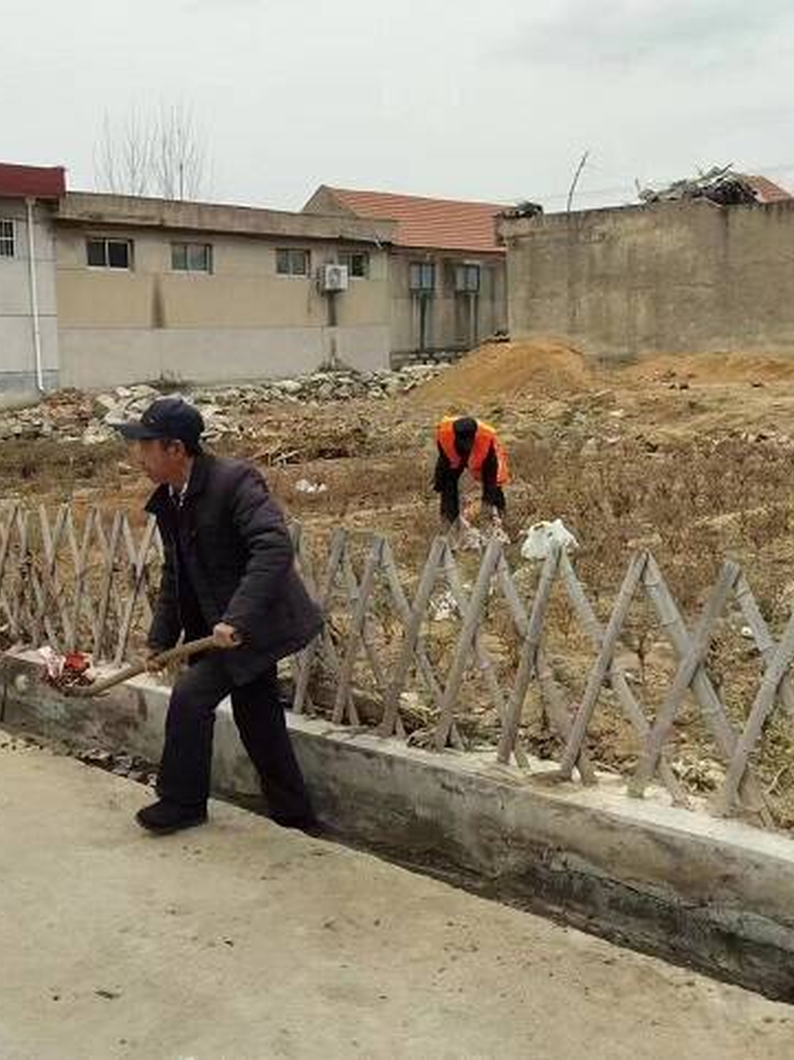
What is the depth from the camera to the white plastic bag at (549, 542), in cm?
670.3
